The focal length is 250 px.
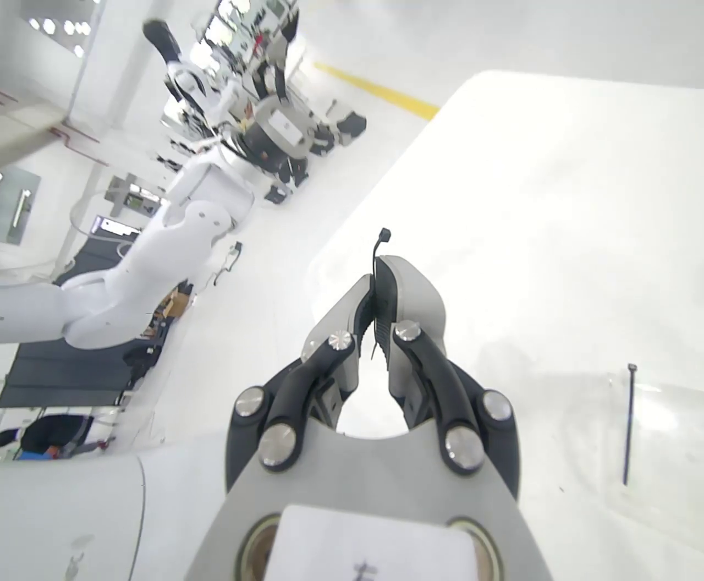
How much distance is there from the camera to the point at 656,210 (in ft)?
0.792

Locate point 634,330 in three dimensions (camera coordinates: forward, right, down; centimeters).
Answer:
(22.1, 23.6, 5.3)

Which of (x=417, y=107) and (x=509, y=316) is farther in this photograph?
(x=417, y=107)

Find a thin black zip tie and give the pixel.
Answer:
(384, 237)

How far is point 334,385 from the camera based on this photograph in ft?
0.267

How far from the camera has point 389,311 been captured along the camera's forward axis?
0.109m

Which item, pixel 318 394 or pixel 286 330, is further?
pixel 286 330

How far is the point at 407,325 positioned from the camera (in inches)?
3.52

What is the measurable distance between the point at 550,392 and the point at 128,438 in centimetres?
524.0

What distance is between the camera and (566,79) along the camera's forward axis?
0.364m

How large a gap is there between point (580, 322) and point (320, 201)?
232.0 centimetres

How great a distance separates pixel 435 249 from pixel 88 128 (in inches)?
302.57

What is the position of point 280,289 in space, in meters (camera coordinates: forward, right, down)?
(2.258, -0.852, 0.160)

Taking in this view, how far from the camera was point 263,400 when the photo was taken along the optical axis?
6.9cm

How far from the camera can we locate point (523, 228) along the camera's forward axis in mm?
317

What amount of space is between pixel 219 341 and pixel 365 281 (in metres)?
3.223

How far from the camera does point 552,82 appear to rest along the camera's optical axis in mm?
376

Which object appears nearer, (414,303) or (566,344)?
(414,303)
